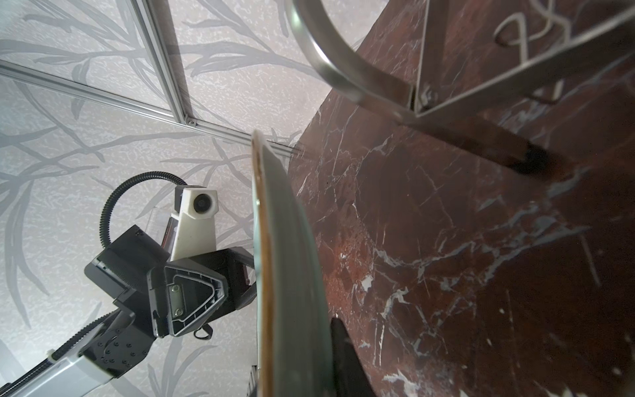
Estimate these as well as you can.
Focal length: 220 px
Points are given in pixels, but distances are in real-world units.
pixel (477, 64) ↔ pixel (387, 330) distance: 21.8 centimetres
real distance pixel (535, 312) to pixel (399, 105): 11.9 centimetres
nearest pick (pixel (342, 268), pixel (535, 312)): pixel (535, 312)
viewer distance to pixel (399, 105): 9.7 centimetres
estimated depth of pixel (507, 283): 12.5 centimetres
